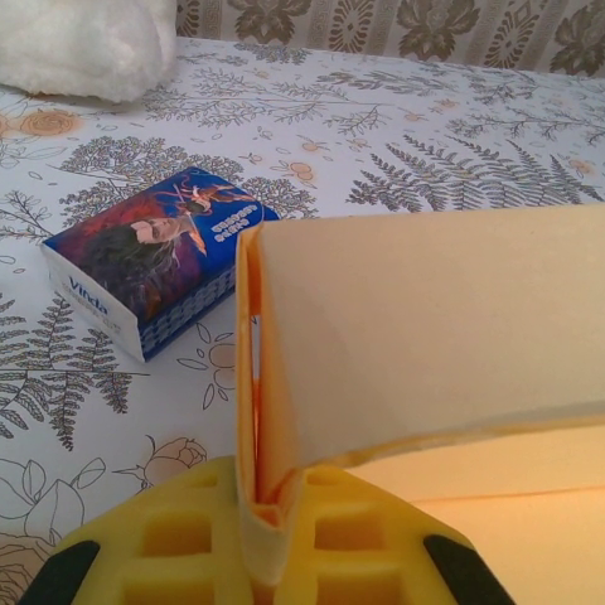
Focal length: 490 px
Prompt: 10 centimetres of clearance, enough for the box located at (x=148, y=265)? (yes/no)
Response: Yes.

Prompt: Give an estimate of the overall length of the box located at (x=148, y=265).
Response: 7.6 centimetres.

